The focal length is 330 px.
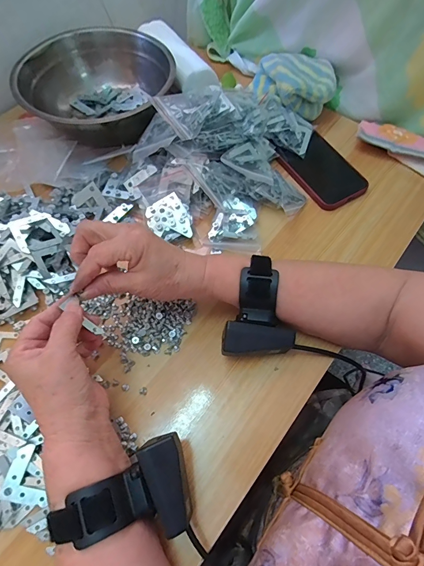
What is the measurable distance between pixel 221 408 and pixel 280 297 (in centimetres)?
12.3

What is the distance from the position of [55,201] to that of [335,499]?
444 mm

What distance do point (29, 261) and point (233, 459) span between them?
0.997 ft

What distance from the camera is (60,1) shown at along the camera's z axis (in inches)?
22.05

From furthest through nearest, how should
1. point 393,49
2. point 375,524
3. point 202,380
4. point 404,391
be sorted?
point 393,49, point 202,380, point 404,391, point 375,524

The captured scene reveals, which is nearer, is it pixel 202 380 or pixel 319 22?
pixel 202 380

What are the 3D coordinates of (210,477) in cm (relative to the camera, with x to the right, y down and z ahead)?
(-0.1, 17.8, 28.6)

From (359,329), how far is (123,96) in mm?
505

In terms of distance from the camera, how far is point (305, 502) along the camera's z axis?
0.193 meters

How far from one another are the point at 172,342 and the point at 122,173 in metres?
0.242

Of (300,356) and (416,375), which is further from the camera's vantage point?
(300,356)

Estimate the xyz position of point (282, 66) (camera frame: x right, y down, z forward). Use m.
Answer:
(0.103, -0.306, 0.496)

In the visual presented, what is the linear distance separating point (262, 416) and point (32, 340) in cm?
21.2

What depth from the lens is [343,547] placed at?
0.514ft

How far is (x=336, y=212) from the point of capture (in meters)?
0.431

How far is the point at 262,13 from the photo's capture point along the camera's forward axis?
1.673 feet

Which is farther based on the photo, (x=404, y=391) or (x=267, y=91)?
(x=267, y=91)

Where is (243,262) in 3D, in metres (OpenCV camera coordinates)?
(0.031, -0.018, 0.319)

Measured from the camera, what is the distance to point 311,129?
472mm

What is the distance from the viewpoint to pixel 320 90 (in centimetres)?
47.6

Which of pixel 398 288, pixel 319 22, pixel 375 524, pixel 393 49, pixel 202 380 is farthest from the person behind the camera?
pixel 319 22

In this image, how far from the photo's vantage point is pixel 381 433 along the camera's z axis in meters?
0.183

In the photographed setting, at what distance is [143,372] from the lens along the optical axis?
33.9 cm
